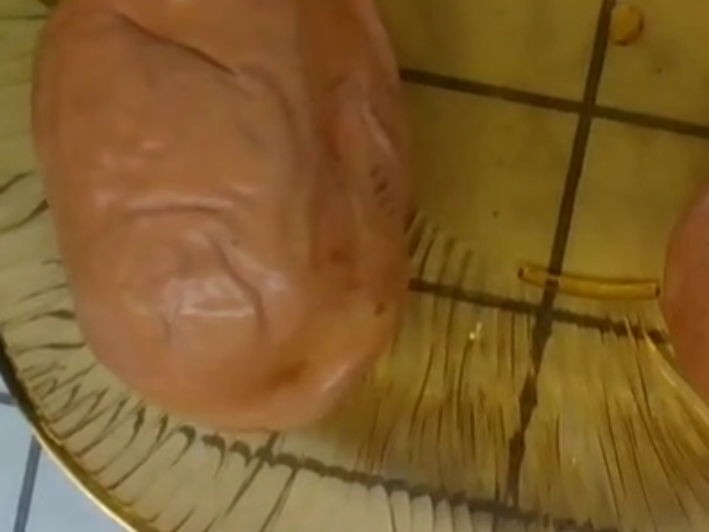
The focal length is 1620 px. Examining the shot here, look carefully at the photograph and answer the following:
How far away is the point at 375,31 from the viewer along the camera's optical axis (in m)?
0.289

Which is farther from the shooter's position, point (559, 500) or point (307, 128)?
point (559, 500)

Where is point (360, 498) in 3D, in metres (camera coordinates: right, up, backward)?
(0.001, -0.046, -0.318)

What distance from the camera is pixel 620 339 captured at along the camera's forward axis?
1.030 feet

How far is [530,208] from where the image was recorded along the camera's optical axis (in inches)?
12.52

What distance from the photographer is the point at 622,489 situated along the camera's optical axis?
1.020ft

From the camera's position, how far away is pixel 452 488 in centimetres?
31.9

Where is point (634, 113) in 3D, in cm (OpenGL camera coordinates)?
(5.5, 3.0, -31.4)

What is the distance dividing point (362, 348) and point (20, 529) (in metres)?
0.100

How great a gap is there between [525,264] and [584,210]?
16 mm

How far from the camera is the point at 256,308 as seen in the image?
0.866 ft

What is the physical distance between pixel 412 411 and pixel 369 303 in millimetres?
52

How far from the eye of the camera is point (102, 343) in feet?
0.906

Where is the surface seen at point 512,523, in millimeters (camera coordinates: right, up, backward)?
(31, -50, -313)

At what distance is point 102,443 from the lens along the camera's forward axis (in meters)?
0.302

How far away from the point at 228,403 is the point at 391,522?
0.056 meters

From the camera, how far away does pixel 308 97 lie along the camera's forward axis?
26.8 centimetres

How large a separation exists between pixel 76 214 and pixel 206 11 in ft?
0.130

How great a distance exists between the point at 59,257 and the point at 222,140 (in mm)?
59

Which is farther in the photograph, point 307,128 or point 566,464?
point 566,464
